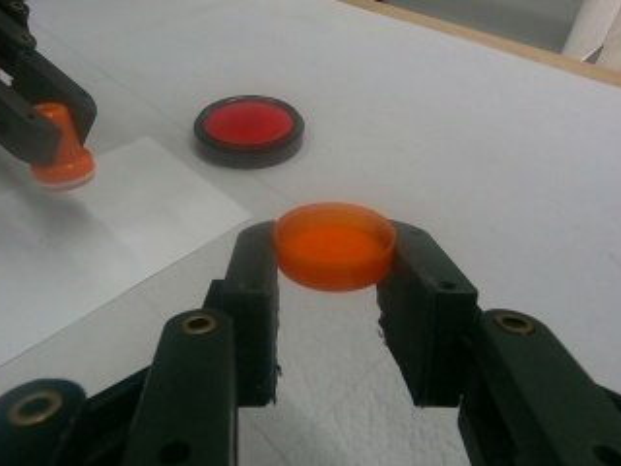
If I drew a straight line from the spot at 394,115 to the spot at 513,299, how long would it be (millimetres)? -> It comes to 163 millimetres.
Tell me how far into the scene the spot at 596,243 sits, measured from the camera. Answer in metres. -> It's about 0.216 metres away.
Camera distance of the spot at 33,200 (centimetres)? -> Approximately 21.8 centimetres.
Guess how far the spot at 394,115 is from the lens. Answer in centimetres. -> Around 30.2 centimetres.
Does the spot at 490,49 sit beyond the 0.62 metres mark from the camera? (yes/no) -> no
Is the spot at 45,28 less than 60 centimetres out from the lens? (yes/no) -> yes
